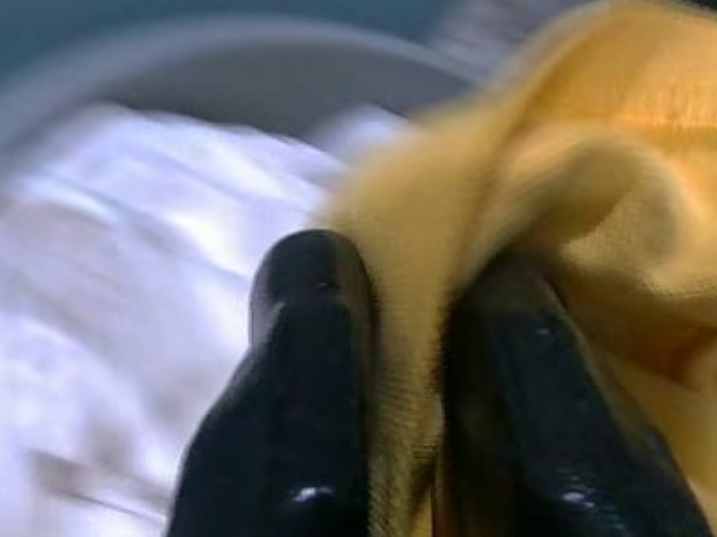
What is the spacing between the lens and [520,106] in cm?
9.4

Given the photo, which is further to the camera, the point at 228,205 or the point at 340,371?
the point at 228,205

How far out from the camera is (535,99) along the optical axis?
3.81 inches

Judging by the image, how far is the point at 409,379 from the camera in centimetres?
7.8

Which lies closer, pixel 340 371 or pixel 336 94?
pixel 340 371

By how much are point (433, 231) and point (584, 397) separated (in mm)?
26

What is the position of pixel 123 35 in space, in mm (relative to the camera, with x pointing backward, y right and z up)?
(-280, -91, 89)

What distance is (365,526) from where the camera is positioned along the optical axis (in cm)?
6.2

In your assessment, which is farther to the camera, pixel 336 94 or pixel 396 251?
pixel 336 94

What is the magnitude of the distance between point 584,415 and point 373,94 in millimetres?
253

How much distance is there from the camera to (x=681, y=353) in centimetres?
9.7

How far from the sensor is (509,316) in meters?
0.07

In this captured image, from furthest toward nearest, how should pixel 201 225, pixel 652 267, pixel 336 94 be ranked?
1. pixel 336 94
2. pixel 201 225
3. pixel 652 267

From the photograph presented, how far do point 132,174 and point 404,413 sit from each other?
0.16 meters

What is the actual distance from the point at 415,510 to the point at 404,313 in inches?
0.81

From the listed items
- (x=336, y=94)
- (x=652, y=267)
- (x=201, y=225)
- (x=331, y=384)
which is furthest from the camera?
(x=336, y=94)

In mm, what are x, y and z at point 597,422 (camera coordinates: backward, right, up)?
(-65, 21, -13)

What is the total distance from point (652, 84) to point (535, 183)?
0.03 meters

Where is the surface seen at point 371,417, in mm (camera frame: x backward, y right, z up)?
(-69, 1, -14)

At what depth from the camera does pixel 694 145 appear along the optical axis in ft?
0.30

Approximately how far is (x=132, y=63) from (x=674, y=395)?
0.19m

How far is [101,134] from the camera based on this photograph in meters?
0.22

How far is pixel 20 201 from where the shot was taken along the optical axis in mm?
202
